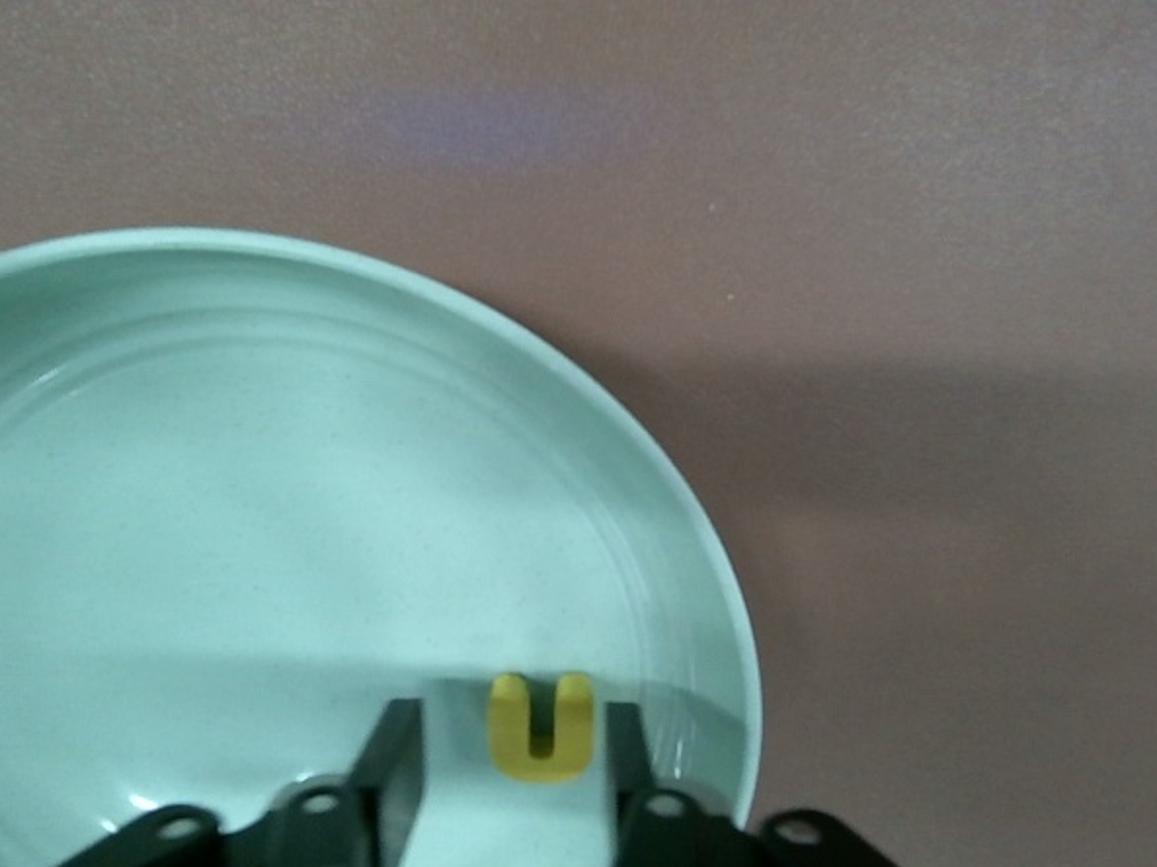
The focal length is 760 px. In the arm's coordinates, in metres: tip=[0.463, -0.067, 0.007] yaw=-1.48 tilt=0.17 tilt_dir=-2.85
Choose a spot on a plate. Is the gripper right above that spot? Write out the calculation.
Plate: pixel (270, 489)
Going straight down, the gripper lands at: (516, 746)
Offset right in the picture ≈ -0.049 m
Offset up in the picture ≈ 0.057 m
Picture right, in the arm's axes = (cos(yaw), sin(yaw)) = (cos(-1.48), sin(-1.48)) = (0.091, -0.996)
Picture up, in the arm's axes = (-sin(yaw), cos(yaw)) = (0.996, 0.091)
Move = offset right × picture right + offset up × picture up = -0.049 × (0.091, -0.996) + 0.057 × (0.996, 0.091) = (0.052, 0.054) m
Target = tip + move = (0.463, -0.067) + (0.052, 0.054) = (0.515, -0.013) m
Distance to move = √(0.052² + 0.054²) = 0.075 m
Lined up (within 0.02 m)? 0.075 ≥ 0.02, so no
